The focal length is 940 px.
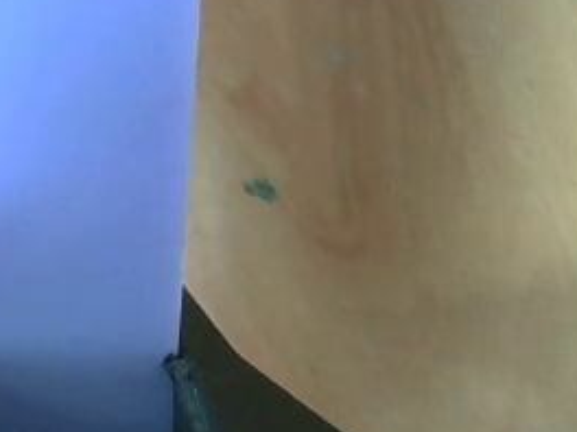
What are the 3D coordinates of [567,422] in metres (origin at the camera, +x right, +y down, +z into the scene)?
(0.040, 0.030, 0.152)

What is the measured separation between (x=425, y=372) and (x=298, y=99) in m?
0.049

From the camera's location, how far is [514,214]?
144mm

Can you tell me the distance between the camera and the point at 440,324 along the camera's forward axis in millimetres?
156

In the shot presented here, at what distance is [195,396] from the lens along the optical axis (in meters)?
0.095

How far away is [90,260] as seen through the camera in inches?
3.90

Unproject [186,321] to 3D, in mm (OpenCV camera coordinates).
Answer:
(-13, 13, 120)

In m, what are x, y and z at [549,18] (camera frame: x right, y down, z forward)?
(0.033, -0.026, 0.132)

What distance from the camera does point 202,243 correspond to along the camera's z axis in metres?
0.173

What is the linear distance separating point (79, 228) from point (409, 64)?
0.064m

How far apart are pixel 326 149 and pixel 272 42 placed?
0.019 metres

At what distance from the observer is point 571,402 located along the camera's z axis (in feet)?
0.493

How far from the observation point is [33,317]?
0.100m

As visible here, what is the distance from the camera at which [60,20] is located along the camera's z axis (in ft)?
0.293

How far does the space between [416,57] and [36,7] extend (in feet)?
0.225

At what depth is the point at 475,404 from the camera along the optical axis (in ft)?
0.519

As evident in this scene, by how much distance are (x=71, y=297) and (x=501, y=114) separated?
7.0 cm

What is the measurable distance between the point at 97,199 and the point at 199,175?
7.2 cm
